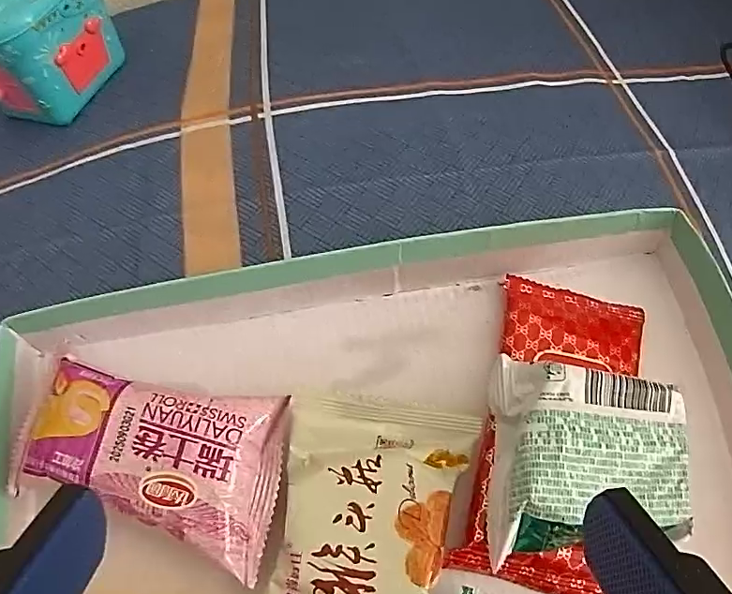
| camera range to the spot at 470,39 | 12 in |
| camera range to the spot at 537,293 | 9 in |
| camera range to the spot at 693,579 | 3 in |
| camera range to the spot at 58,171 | 11 in |
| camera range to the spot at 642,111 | 11 in |
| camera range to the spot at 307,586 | 6 in |
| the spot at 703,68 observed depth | 12 in |
